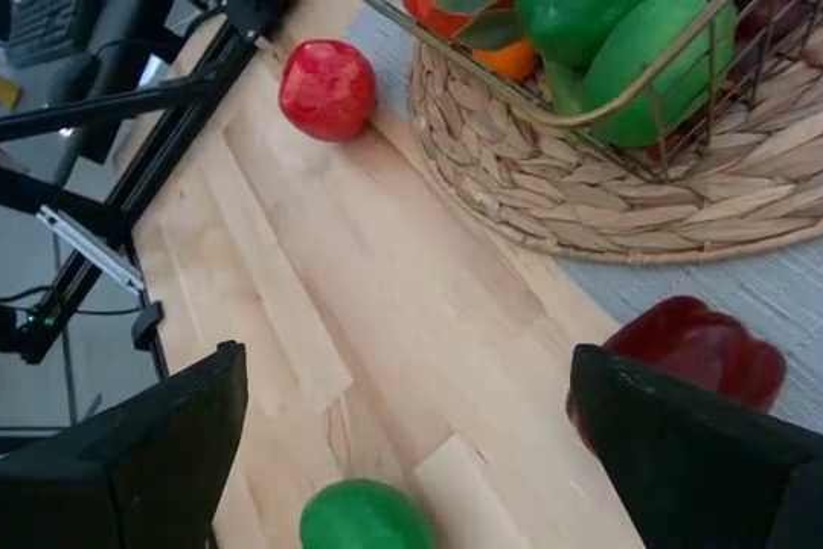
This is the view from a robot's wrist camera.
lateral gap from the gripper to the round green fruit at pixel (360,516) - 1.7cm to the left
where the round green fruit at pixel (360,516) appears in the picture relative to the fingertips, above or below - below
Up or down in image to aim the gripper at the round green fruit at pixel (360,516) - down
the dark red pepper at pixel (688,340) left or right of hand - right
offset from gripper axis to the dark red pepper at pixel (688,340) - 11.8cm to the right and 3.8cm down
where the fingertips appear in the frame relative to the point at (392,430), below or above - above
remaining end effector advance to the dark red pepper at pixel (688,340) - 8.2cm
